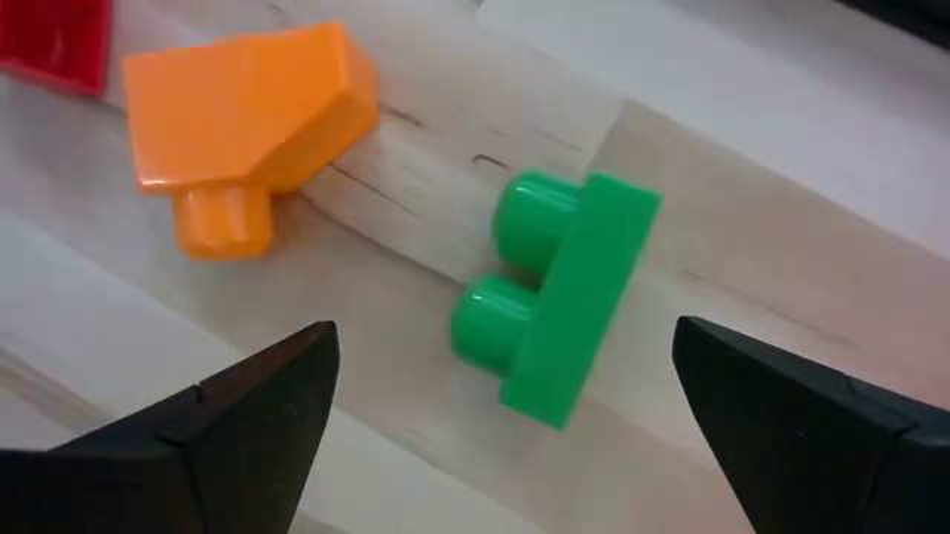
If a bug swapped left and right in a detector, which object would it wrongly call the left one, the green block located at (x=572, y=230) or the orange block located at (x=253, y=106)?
the green block
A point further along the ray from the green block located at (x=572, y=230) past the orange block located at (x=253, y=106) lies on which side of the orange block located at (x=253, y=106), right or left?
left
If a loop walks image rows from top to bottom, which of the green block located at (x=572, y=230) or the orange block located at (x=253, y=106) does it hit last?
the green block
